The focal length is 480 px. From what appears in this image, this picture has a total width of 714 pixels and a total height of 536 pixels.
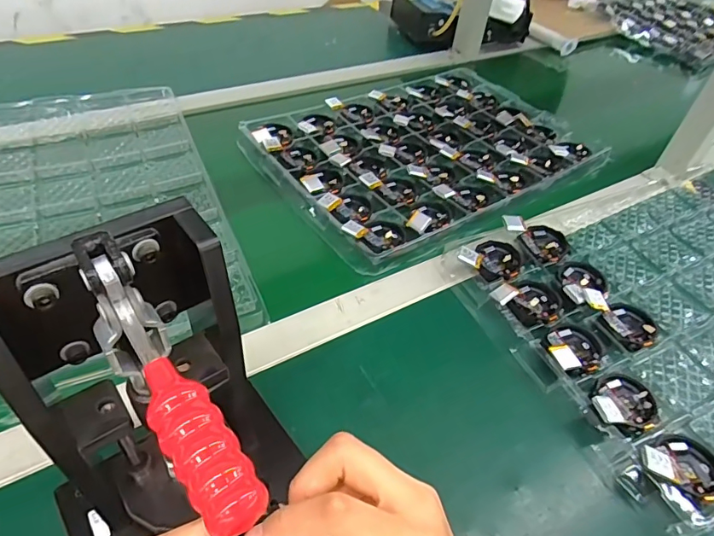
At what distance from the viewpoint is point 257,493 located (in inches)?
5.85

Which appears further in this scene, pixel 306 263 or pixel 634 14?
pixel 634 14

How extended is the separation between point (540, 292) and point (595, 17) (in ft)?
3.059

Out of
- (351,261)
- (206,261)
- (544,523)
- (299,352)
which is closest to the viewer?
(206,261)

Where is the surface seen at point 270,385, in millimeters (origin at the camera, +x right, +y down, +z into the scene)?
(-71, 96, 390)

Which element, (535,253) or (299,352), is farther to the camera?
(535,253)

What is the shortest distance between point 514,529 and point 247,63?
817 millimetres

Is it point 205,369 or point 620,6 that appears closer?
point 205,369

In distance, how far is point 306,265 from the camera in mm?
612

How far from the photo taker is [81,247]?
0.168 m

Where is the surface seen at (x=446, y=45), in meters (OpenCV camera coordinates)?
(0.173, -0.431, 0.932)

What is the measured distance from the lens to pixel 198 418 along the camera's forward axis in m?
0.159

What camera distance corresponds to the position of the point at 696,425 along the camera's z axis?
0.391m

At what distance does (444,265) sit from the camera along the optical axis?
496 millimetres

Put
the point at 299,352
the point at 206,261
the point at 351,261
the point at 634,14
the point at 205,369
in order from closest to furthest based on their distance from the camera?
the point at 206,261
the point at 205,369
the point at 299,352
the point at 351,261
the point at 634,14

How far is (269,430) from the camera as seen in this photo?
0.343m

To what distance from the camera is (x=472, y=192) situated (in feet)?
1.961

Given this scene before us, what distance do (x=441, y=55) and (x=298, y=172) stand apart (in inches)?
18.61

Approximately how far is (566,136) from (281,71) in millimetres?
498

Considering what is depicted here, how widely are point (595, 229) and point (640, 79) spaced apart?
0.727 m

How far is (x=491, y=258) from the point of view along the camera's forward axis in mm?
504

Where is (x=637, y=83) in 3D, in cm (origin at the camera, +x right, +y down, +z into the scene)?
(62.1, -40.9, 106.9)

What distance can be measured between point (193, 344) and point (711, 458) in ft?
1.266
